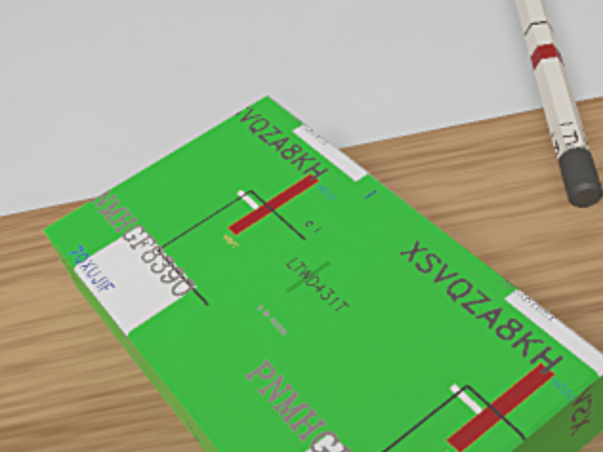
Quick one: depth of the point at [241, 401], in inches? Just the number.
6.9
Where along the depth axis is the box at [334, 353], counting from the camera, in inches? Just the number.
7.0
the depth at the pencil at [548, 65], in inches? Just the number.
9.6
How far does the camera sit from the point at [264, 140], in inches? Just the number.
8.8
Estimate the distance from the camera to the point at [466, 319]. [inches] Just the number.
7.0
From the camera's point of view, is the point at [380, 27] more than 8 inches away?
yes
Please tell me the depth of the point at [602, 134] as seen from the camera. [inches] Just the number.
9.2
